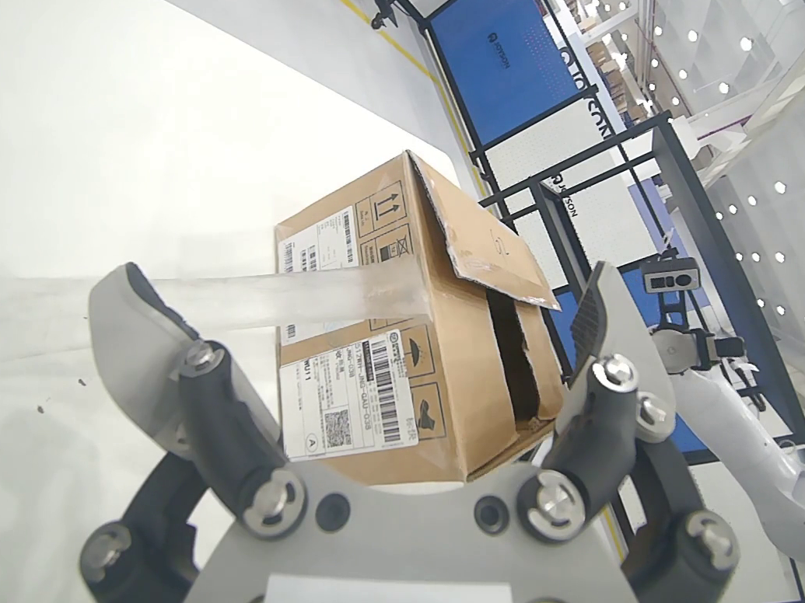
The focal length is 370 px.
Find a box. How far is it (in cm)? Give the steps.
Position in the image: (462, 388)
Opposite edges: (411, 154), (424, 481)
Apparent size = √((424 - 411)² + (481 - 154)²) = 327 px
Real size ≈ 22.0 cm
Depth = focal length × real size / apparent size = 370 × 22.0 / 327 = 24.9 cm
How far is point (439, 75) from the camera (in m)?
3.58
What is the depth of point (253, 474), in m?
0.06
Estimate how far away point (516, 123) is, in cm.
326.3
